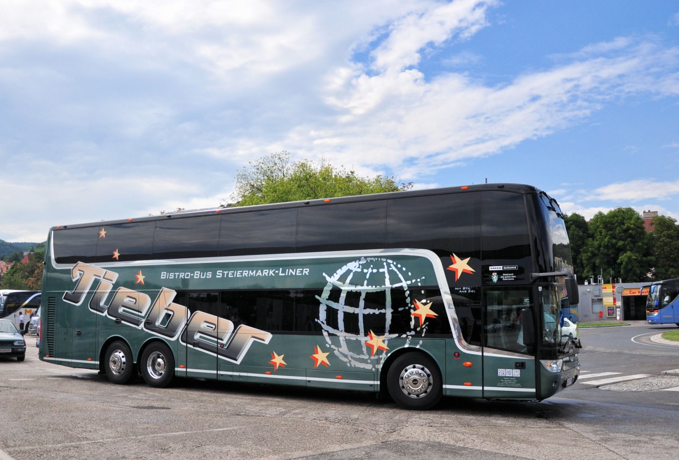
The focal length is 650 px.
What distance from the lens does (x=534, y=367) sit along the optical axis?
10359 millimetres

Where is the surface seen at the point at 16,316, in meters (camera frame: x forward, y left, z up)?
(45.44, 22.71, -6.10)

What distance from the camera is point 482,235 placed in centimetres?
1091

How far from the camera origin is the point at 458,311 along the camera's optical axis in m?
11.0

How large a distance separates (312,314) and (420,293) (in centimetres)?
233

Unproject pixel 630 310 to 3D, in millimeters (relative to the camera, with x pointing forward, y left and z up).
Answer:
(67750, -30486, -8384)

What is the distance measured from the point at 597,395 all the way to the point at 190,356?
8819 mm

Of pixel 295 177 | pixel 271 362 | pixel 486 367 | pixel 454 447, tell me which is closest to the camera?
pixel 454 447

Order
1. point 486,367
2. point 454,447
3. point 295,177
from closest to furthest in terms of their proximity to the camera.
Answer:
point 454,447, point 486,367, point 295,177

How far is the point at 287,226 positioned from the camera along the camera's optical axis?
42.8 feet

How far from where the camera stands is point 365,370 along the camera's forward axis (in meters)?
11.8

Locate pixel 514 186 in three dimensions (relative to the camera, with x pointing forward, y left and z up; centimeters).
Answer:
(1086, -293, 74)

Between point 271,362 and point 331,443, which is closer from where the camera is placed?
point 331,443

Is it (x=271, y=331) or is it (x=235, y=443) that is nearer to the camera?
(x=235, y=443)

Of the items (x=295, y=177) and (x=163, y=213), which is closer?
(x=163, y=213)

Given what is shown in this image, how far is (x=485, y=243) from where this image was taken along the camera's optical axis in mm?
10867

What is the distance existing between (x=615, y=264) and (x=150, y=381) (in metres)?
75.1

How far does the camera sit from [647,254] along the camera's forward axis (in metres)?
79.0

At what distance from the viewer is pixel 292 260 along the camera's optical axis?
1284 centimetres

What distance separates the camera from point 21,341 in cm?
2272

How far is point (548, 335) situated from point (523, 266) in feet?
3.86

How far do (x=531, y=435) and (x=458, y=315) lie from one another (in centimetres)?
257

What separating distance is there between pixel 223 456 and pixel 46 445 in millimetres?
2300
